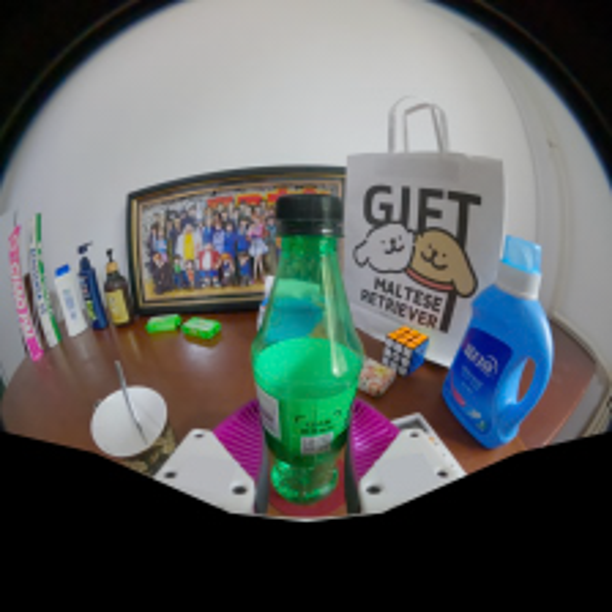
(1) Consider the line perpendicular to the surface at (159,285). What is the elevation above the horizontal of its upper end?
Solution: 9°
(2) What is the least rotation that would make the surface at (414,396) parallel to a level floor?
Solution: 0°
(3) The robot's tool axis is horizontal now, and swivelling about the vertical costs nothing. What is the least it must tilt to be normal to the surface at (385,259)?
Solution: 3°
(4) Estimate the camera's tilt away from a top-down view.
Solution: 67°
